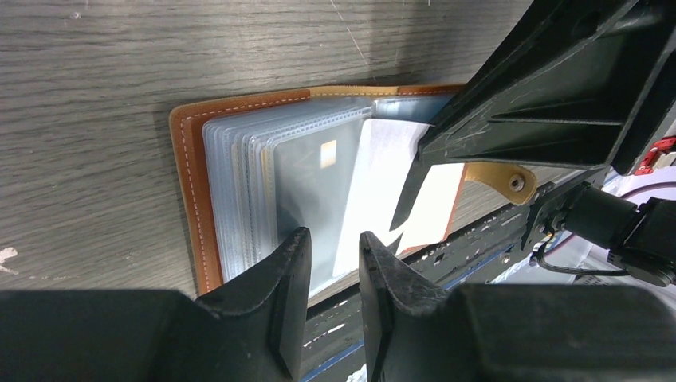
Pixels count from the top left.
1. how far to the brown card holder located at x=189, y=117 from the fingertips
Approximately 2.9 inches
